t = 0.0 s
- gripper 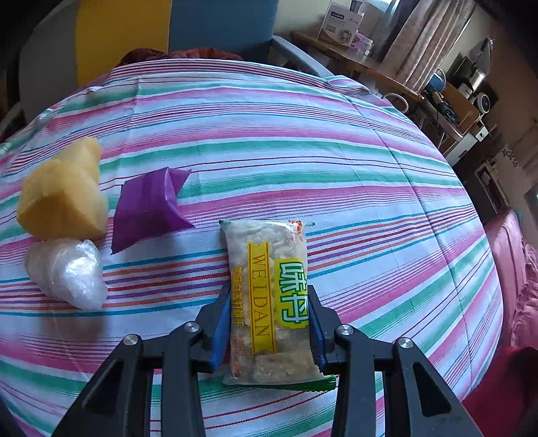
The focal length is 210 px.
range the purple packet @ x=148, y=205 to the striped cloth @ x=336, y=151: 189 millimeters
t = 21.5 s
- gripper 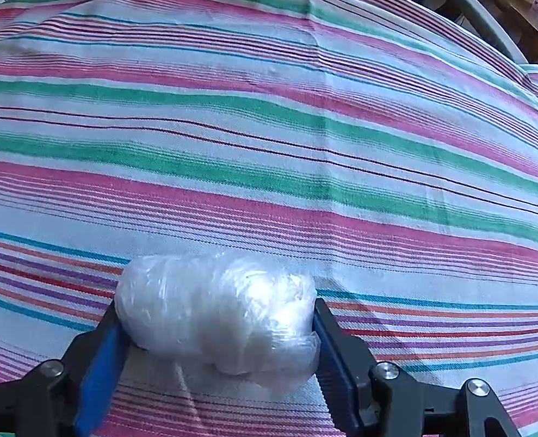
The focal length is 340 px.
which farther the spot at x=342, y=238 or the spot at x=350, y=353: the spot at x=342, y=238
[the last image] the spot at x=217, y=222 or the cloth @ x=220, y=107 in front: the spot at x=217, y=222
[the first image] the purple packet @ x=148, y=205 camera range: 98 millimeters
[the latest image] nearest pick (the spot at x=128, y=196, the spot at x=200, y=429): the spot at x=200, y=429
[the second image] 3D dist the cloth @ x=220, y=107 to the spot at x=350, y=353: 138 millimeters
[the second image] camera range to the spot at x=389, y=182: 173 millimeters
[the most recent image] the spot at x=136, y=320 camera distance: 93 millimeters
